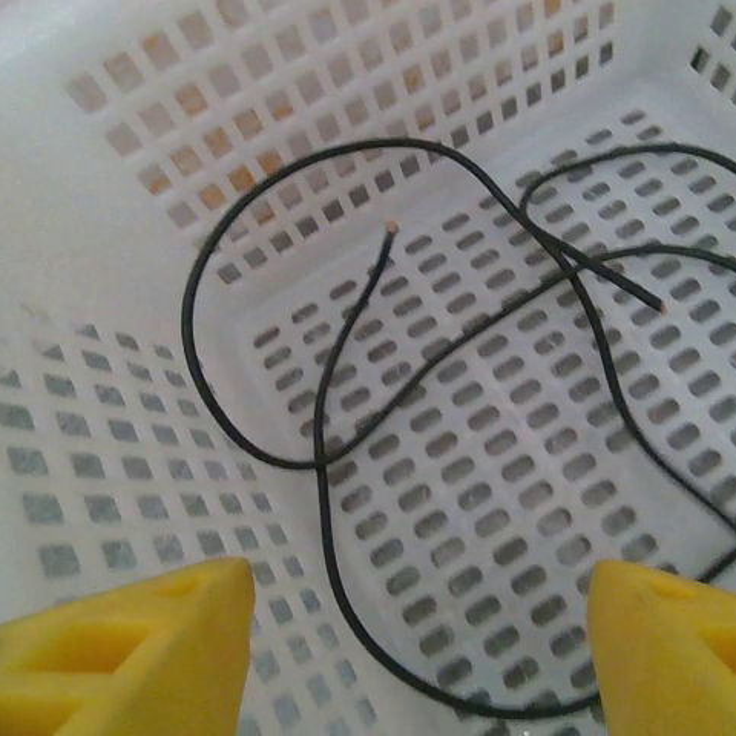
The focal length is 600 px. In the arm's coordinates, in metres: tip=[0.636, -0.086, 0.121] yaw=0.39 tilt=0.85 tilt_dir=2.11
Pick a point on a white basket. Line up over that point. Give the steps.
White basket: pixel (97, 129)
Spot straight below the gripper: (473, 594)
Gap right in the image ≈ -0.086 m
Gap up in the image ≈ 0.110 m
Image right, in the arm's axes = (cos(yaw), sin(yaw)) = (cos(0.39), sin(0.39)) = (0.925, 0.380)
Image up, in the arm's axes = (-sin(yaw), cos(yaw)) = (-0.380, 0.925)
Move = gap right · image right + gap up · image up = -0.086 · (0.925, 0.380) + 0.110 · (-0.380, 0.925) = (-0.121, 0.069) m
Goal = tip + move = (0.636, -0.086) + (-0.121, 0.069) = (0.515, -0.017) m
Distance to move = √((-0.121)² + 0.069²) = 0.139 m
Already lined up (within 0.02 m)? 0.139 ≥ 0.02, so no
